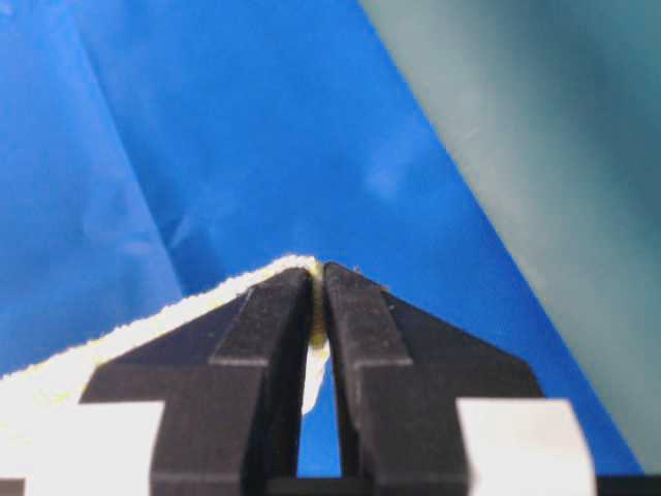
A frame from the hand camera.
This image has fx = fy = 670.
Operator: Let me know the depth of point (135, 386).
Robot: 0.080 metres
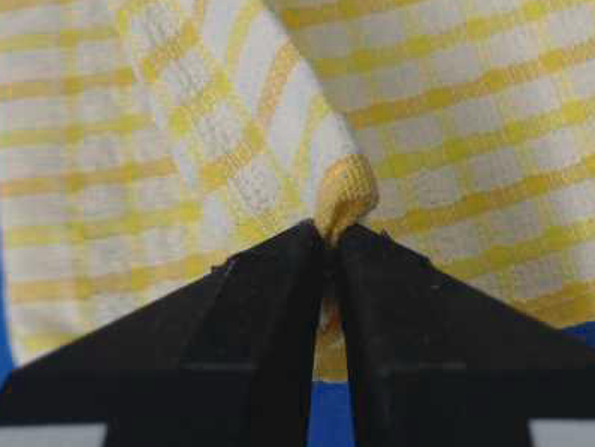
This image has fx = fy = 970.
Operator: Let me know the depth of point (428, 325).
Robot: 0.099 metres
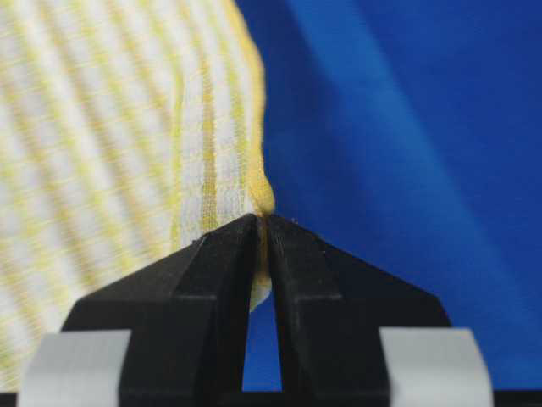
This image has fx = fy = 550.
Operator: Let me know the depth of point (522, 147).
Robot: 0.210 metres
